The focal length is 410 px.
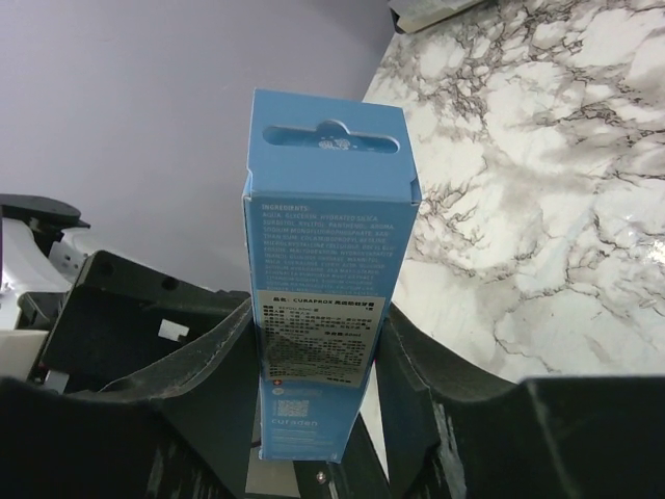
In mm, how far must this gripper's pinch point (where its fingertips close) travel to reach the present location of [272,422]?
53

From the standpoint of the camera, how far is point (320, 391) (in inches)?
5.57

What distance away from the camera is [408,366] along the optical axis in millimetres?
83

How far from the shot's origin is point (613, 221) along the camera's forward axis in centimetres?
22.9

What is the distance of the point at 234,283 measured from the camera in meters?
0.80

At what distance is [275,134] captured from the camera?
9.2 centimetres

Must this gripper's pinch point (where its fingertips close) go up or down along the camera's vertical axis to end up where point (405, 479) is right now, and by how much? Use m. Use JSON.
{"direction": "down", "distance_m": 0.019}

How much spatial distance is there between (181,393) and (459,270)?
29.4cm

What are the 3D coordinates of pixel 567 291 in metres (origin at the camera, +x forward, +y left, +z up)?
(0.240, -0.138, -0.024)

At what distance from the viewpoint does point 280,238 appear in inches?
3.54

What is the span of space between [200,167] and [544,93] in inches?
21.94

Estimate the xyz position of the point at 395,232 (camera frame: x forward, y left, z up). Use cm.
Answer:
(8.9, -1.3, 0.4)

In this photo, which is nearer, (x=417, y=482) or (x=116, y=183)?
(x=417, y=482)

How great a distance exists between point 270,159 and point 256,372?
56 millimetres

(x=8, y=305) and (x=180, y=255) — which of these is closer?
(x=8, y=305)

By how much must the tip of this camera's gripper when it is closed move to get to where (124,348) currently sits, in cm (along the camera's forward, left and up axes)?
(6.7, 10.6, -3.2)

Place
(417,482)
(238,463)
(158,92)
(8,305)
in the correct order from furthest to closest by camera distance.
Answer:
(158,92), (8,305), (238,463), (417,482)

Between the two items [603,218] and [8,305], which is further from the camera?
[8,305]

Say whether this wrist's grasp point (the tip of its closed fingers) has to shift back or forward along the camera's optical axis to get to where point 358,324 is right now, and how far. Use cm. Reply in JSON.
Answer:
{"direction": "back", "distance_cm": 3.5}

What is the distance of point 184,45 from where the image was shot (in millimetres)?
627

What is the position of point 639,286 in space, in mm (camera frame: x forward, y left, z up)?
(206, -155, -18)

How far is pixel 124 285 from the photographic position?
21.4 centimetres

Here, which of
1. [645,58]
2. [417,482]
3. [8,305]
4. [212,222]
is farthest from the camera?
[212,222]

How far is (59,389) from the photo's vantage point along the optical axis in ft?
0.65

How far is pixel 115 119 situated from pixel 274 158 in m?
0.68

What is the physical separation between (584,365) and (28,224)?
0.56 meters

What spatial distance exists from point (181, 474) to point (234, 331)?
0.04 meters
